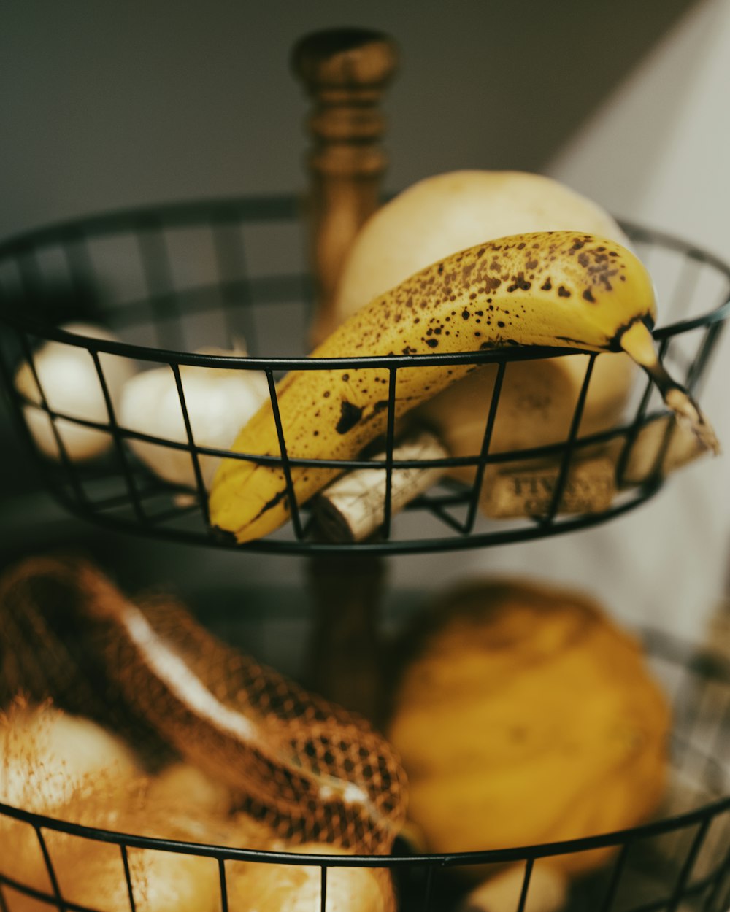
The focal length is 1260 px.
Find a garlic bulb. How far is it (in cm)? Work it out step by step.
Pixel: (204, 409)
Edge pixels: (131, 442), (266, 379)
Apparent span = √((266 - 131)² + (442 - 379)²) = 149 px
Actual span ≈ 5.5 cm
Depth = focal length · actual span / apparent span = 1260 · 5.5 / 149 = 46.5 cm
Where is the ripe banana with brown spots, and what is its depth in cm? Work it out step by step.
Pixel: (444, 322)
Edge pixels: (217, 471), (637, 260)
Apparent span = √((637 - 217)² + (471 - 260)²) = 470 px
Actual span ≈ 15.2 cm
Depth = focal length · actual span / apparent span = 1260 · 15.2 / 470 = 40.7 cm
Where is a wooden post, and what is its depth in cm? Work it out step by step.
Pixel: (336, 226)
Edge pixels: (342, 29), (347, 708)
Apparent span = √((347 - 342)² + (708 - 29)²) = 679 px
Actual span ≈ 28.1 cm
Depth = focal length · actual span / apparent span = 1260 · 28.1 / 679 = 52.1 cm
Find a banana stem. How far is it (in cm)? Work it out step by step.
Pixel: (667, 384)
Edge pixels: (627, 329), (718, 452)
Apparent span = √((718 - 627)² + (452 - 329)²) = 153 px
Actual span ≈ 4.5 cm
Depth = focal length · actual span / apparent span = 1260 · 4.5 / 153 = 37.1 cm
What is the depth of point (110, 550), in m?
0.69
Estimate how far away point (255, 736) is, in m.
0.51
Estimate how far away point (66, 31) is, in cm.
59.3
